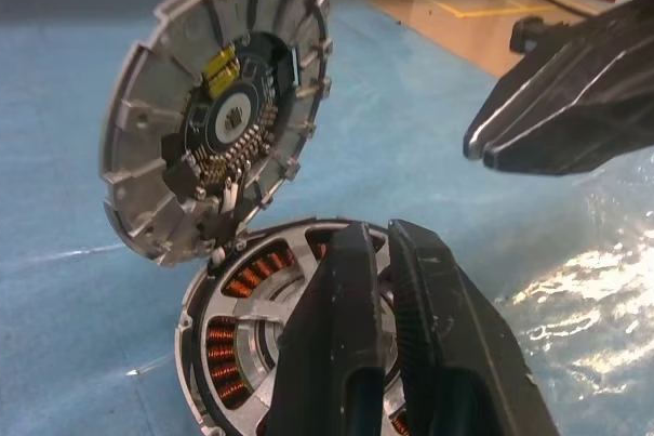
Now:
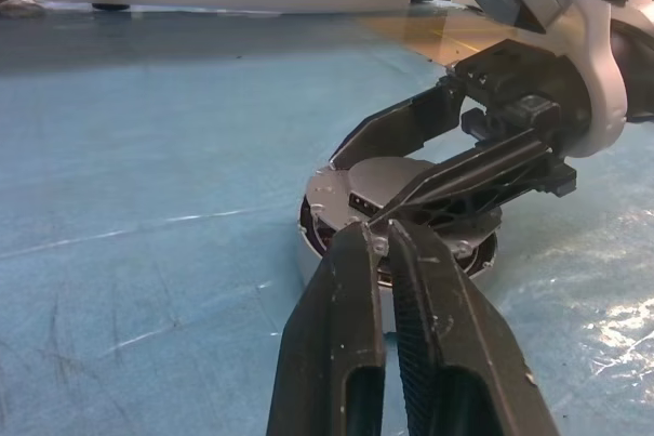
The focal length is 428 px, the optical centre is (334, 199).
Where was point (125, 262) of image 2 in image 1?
out of view
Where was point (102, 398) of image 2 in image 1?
out of view
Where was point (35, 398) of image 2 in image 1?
out of view
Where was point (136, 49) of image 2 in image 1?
[37, 3]
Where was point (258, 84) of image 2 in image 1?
hidden
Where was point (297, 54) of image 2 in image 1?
hidden
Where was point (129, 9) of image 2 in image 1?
out of view
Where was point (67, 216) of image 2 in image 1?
out of view
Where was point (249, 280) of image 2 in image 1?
[127, 360]
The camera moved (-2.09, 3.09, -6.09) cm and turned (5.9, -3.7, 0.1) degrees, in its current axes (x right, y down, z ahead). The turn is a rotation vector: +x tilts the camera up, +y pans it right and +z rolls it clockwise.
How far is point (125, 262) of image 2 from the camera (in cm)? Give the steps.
Same point in image 1: out of view, so can't triangulate
Depth ~ 20.2 cm
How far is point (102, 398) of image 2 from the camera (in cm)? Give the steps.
Same point in image 1: out of view, so can't triangulate
Depth ~ 14.7 cm
